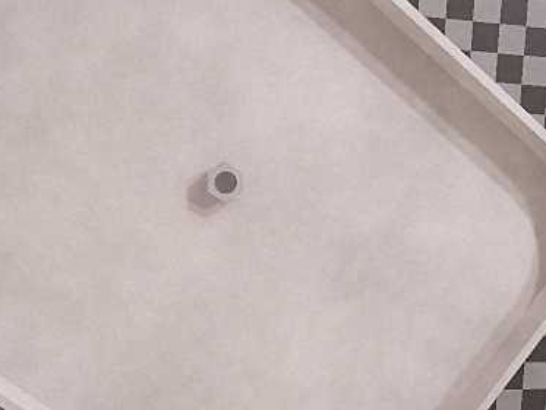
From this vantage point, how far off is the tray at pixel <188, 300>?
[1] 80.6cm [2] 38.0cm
2
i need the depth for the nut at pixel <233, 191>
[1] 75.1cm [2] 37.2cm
2
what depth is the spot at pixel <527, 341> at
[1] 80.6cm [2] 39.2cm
2
